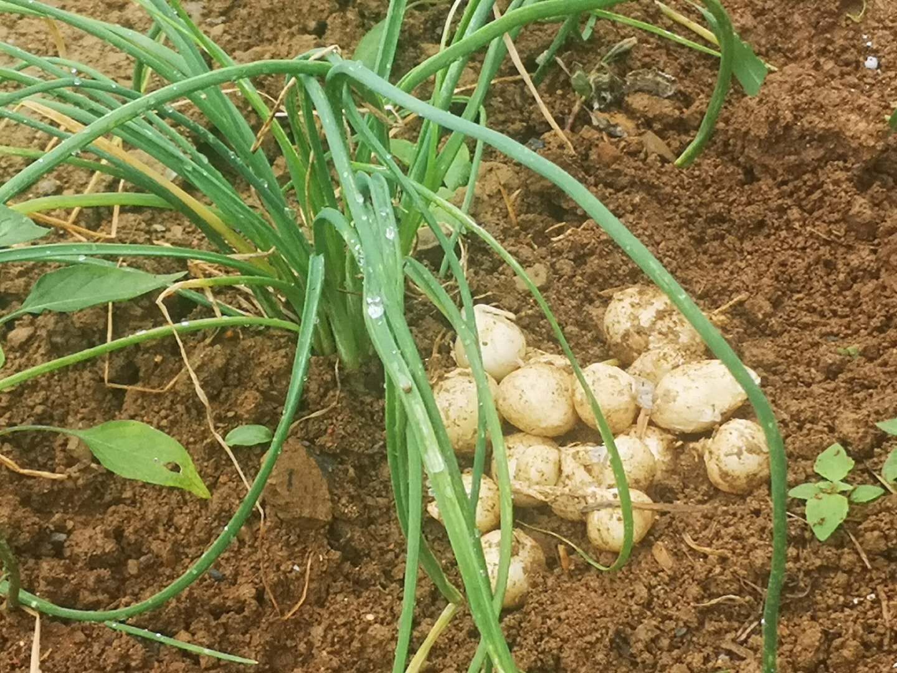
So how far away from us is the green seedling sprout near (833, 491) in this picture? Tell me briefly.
About 20.7 inches from the camera.
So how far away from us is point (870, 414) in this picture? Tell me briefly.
About 21.5 inches from the camera.
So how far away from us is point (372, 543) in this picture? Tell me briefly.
About 21.8 inches from the camera.
